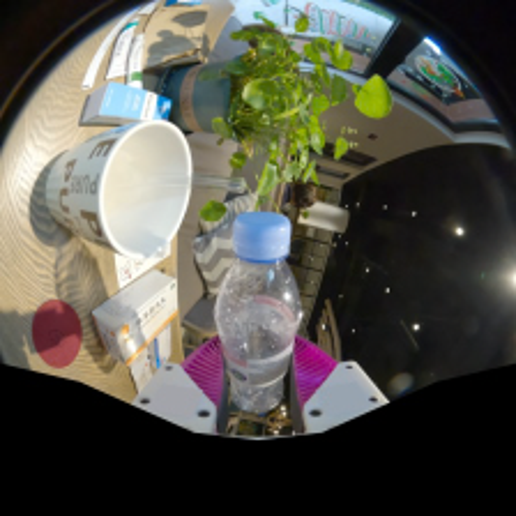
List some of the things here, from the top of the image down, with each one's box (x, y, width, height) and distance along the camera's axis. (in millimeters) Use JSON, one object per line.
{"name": "gray patterned pillow", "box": [193, 193, 63, 102], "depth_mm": 1028}
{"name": "cardboard box", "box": [92, 270, 85, 96], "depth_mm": 209}

